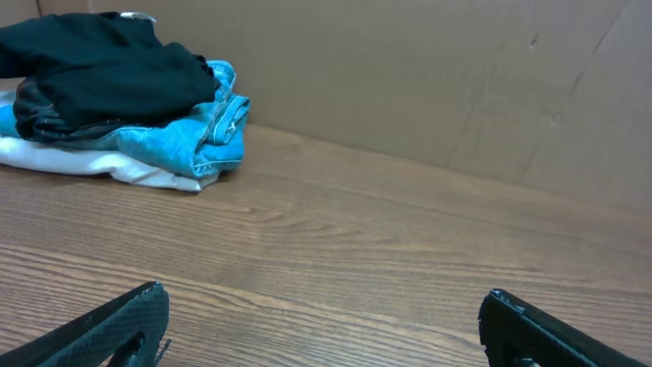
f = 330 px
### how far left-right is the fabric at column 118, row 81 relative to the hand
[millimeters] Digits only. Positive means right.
-222

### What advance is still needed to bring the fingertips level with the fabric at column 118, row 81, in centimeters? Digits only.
29.1

